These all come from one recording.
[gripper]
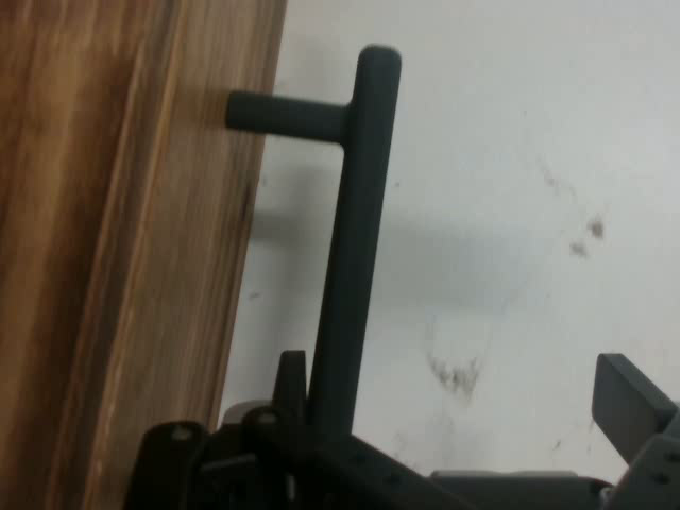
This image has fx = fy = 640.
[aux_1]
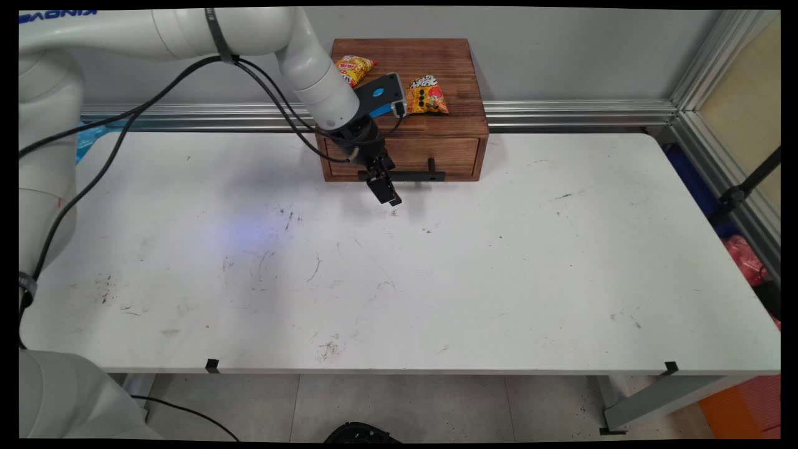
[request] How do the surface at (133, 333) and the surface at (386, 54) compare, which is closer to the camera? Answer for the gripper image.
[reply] surface at (133, 333)
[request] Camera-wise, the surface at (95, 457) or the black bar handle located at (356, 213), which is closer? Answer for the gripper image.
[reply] surface at (95, 457)
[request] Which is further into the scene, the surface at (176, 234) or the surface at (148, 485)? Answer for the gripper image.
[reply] surface at (176, 234)
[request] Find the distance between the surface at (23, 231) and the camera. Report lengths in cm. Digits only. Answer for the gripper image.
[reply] 13.6
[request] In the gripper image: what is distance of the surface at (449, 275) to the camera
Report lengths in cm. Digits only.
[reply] 26.9
